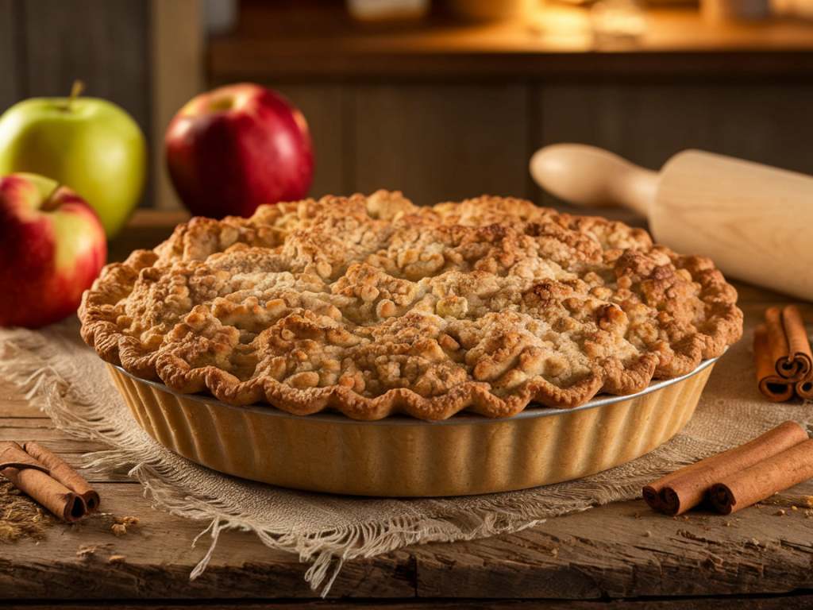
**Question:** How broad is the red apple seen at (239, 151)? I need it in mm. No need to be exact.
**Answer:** 77

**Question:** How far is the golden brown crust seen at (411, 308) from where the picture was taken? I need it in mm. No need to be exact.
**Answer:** 549

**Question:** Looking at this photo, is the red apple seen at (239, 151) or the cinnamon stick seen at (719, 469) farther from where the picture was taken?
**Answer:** red apple

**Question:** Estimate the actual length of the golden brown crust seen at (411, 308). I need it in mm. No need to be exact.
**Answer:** 251

